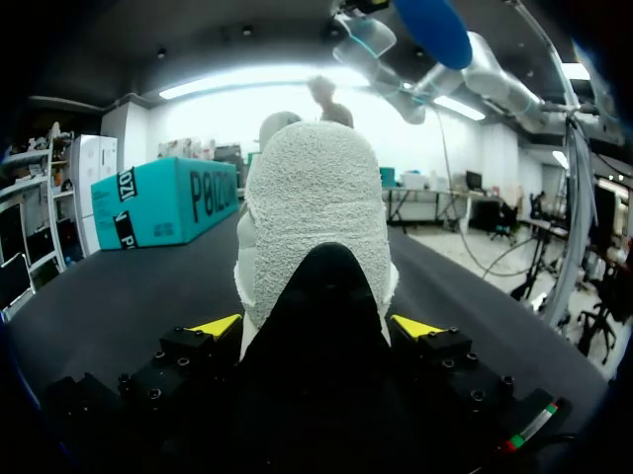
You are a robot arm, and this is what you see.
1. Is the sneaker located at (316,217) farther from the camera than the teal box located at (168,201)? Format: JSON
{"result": false}
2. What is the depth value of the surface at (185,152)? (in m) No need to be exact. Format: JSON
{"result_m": 2.67}
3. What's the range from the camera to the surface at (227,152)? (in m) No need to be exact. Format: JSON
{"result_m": 2.41}
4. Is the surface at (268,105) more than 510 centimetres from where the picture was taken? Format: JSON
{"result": false}
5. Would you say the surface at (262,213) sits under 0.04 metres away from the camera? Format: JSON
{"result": false}
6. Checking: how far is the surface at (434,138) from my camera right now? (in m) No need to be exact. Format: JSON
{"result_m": 3.07}
